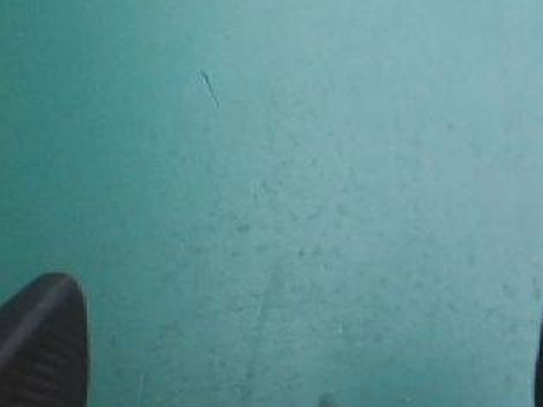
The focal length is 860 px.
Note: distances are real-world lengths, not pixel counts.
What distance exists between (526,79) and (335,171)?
8.8 centimetres

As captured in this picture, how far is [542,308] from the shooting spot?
0.33m

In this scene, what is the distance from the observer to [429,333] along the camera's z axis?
0.33 meters

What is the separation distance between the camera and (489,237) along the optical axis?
1.108ft

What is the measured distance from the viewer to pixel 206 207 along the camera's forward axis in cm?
35.9

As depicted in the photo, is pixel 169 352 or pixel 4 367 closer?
pixel 4 367

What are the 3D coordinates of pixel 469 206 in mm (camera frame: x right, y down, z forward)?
(79, 1, 342)

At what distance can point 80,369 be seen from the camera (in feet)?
0.41

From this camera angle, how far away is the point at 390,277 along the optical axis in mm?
341

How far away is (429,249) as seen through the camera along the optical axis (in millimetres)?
341

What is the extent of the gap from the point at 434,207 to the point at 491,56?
0.227ft

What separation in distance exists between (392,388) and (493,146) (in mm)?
103

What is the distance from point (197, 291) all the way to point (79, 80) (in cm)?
10.9

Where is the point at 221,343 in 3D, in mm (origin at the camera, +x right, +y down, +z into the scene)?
(-19, 54, 346)

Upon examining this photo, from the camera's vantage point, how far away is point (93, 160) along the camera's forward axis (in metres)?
0.37

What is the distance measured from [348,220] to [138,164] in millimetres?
93

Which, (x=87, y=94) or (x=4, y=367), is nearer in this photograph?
(x=4, y=367)

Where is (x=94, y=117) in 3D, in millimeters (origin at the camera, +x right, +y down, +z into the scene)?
(-77, -38, 376)

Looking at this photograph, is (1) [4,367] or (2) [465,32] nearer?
(1) [4,367]

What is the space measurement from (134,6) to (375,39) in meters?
0.11

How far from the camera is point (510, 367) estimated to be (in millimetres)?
327
